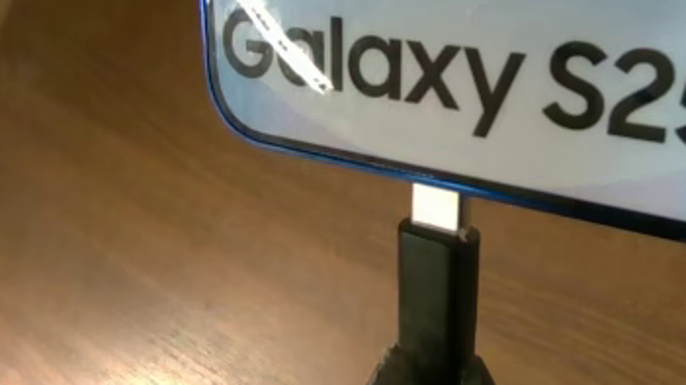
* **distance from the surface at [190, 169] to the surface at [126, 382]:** 18.5 centimeters
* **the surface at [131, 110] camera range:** 64.1 centimeters
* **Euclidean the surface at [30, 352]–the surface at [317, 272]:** 31.1 centimeters
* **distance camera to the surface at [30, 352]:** 64.1 centimeters
